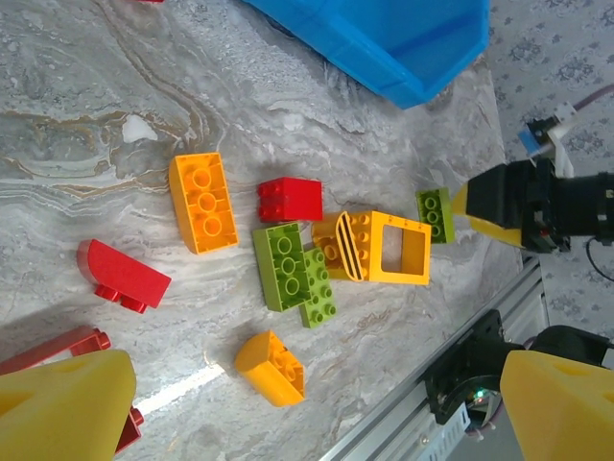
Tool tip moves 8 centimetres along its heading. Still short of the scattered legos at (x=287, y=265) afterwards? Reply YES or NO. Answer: YES
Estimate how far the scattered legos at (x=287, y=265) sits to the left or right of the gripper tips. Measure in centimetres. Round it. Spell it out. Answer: two centimetres left
